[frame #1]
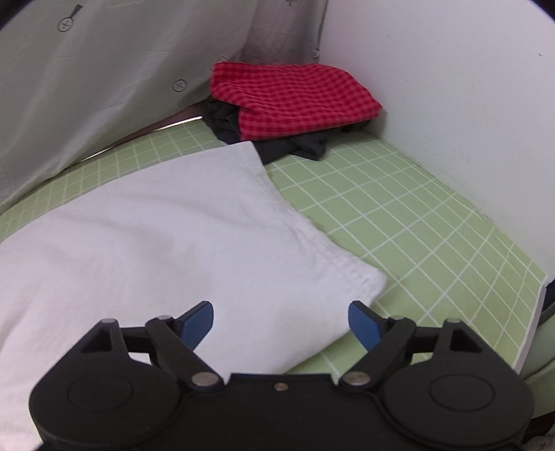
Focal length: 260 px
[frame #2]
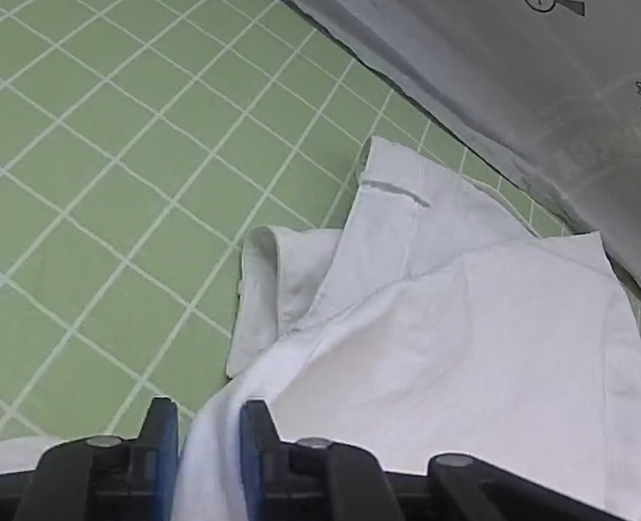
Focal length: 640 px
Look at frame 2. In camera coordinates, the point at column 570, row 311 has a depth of 35 cm.
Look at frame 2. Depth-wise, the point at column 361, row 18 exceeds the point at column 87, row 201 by 18 cm.
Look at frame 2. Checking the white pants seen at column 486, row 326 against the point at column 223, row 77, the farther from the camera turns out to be the point at column 223, row 77.
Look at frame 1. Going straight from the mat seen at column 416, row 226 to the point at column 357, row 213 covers 8 cm.
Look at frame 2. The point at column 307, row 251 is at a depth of 31 cm.
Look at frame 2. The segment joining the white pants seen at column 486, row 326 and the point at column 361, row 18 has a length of 27 cm.
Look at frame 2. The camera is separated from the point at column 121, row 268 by 28 cm.
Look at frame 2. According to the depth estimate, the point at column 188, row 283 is 30 cm from the camera.
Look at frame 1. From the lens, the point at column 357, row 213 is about 31 cm away.
